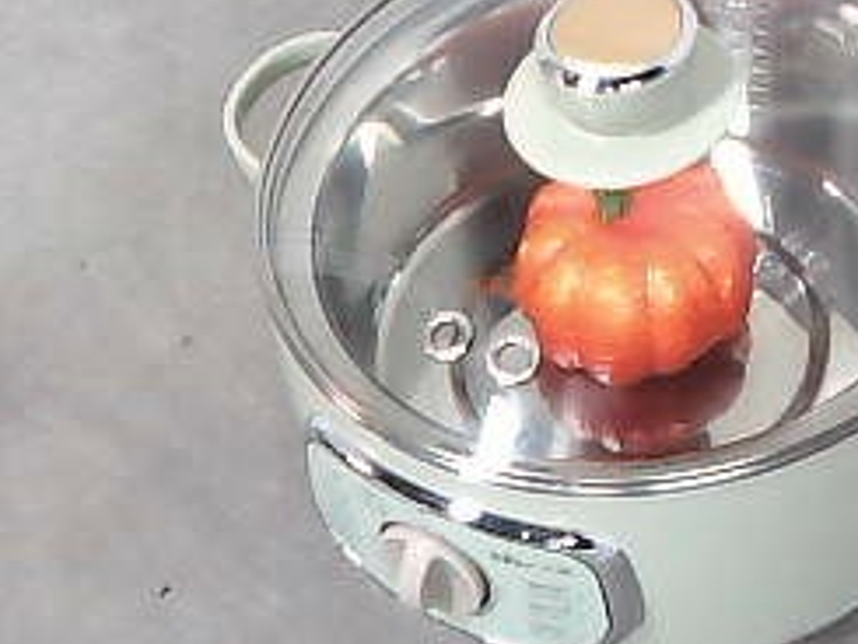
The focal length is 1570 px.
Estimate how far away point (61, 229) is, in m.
0.725
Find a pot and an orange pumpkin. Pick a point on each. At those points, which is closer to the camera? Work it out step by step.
Pot: at (691, 516), depth ~ 44.5 cm
Orange pumpkin: at (632, 288), depth ~ 51.6 cm
Depths: 44.5 < 51.6
Closer to the camera: pot
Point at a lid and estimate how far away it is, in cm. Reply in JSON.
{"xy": [793, 120], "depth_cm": 54.3}
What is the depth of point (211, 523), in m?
0.626
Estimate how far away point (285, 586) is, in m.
0.604
